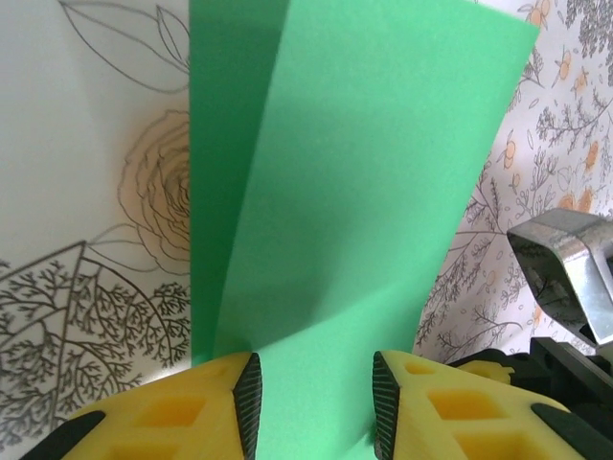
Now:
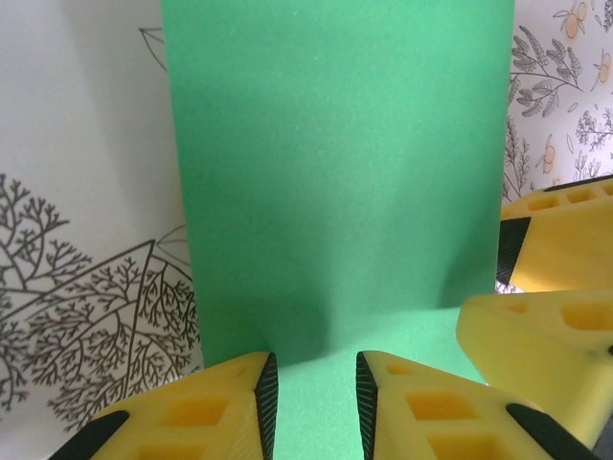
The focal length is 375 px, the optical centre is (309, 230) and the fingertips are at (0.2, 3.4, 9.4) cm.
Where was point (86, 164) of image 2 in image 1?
out of view
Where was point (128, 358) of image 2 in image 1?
[58, 370]
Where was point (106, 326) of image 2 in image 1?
[30, 336]
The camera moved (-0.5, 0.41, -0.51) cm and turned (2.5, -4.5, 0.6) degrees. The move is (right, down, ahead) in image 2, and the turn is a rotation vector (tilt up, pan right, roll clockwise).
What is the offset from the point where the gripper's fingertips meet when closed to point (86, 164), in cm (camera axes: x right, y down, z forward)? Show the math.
Same point in image 1: out of view, so can't triangulate
Estimated depth: about 7.7 cm
Right of the camera = (x - centre x) * depth / focal length = (86 - 309) * 7.7 / 375 = -4.6 cm
Down from the camera = (y - centre y) * depth / focal length = (164 - 230) * 7.7 / 375 = -1.4 cm
From the fingertips = (right, down, depth) - fingertips = (-4.6, -1.4, 7.7) - (0.2, 3.4, 9.4) = (-4.8, -4.8, -1.7) cm
Between the fingers? no
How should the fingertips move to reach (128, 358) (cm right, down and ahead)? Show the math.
Same point in image 1: (58, 370)
Lens distortion: small
Corrected for the turn = (58, 370) rotated by (-2.5, 4.5, -0.6) degrees = (96, 384)
Disparity in x = 96 - 128 = -32 px
Pixels from centre = 96 - 309 = -213 px
Depth = (focal length * move right - pixels from centre * move ahead) / disparity = (375 * (-0.5) - (-213) * (-0.51)) / (-32) = (-187.5 - 108.63) / (-32) = -296.13 / (-32) = 9.3 cm
Right of the camera = (x - centre x) * depth / focal length = (128 - 309) * 9.3 / 375 = -4.5 cm
Down from the camera = (y - centre y) * depth / focal length = (358 - 230) * 9.3 / 375 = 3.2 cm
From the fingertips = (right, down, depth) - fingertips = (-4.5, 3.2, 9.3) - (0.2, 3.4, 9.4) = (-4.7, -0.2, -0.1) cm
Between the fingers? maybe
